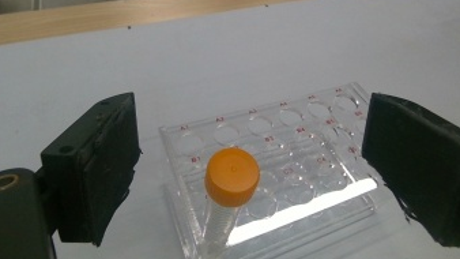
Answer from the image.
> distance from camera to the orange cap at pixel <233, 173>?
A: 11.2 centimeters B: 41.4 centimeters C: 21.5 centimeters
A
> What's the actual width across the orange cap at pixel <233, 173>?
2.0 centimeters.
